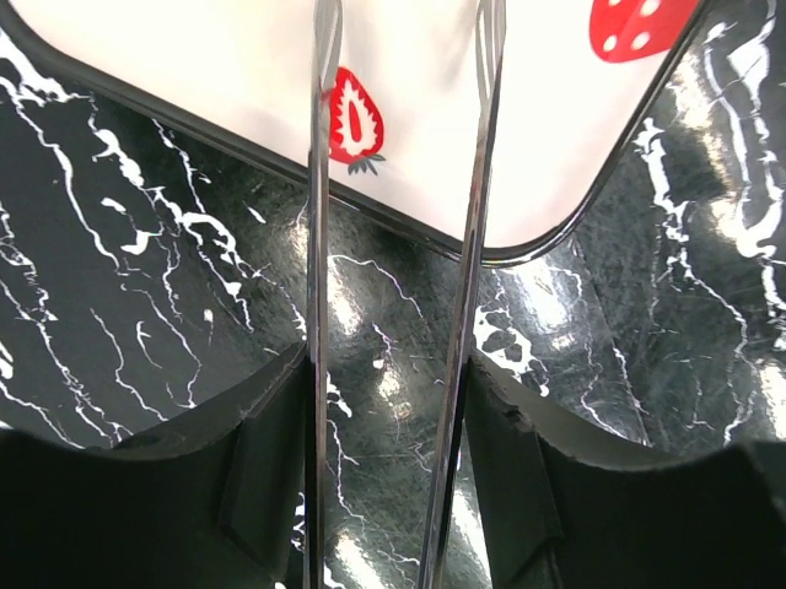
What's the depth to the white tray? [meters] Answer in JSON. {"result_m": 0.201}
